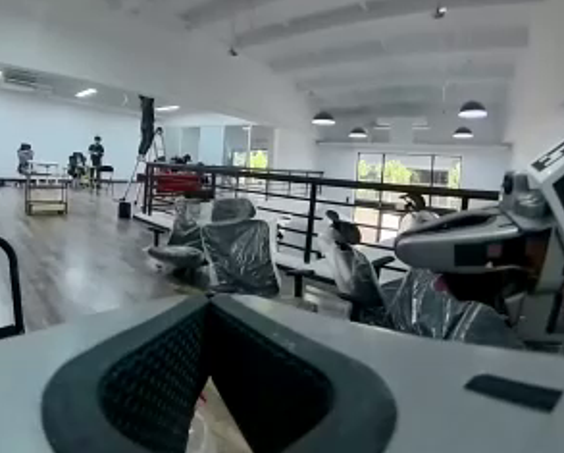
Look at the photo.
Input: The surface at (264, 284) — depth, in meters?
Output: approx. 2.1 meters
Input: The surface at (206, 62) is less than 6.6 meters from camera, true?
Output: yes
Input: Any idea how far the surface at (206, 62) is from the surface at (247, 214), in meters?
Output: approx. 3.9 meters
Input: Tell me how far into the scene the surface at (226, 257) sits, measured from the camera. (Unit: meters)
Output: approx. 2.0 meters
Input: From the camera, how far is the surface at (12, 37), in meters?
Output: approx. 2.0 meters
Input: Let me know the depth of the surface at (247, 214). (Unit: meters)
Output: approx. 2.2 meters
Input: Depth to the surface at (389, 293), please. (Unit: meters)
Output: approx. 1.9 meters
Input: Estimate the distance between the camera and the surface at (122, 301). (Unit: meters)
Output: approx. 2.0 meters
